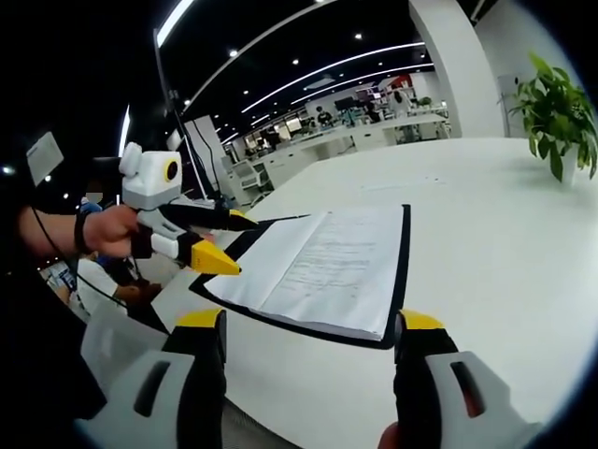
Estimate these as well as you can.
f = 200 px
How far does the camera sit from the folder at (326,257)?
Answer:
around 337 millimeters
Where along the depth axis is point (398,267), counting from the camera?
Answer:
around 260 millimeters
Which has more distance from the camera: point (367,206) or point (439,290)?
Answer:
point (367,206)
For this image, determine the depth of point (231,185).
Answer:
around 3530 millimeters
Guess how far point (350,108) is from the lens.
Answer:
around 4941 millimeters
How far is point (384,305) from me, looking through this camera?
Answer:
around 211 millimeters
Work out how far the folder at (326,257) is from point (350,108).
Answer:
around 5965 millimeters
does the camera sit more than 10000 millimeters from point (233,146)
Return a boolean.
Answer:
false
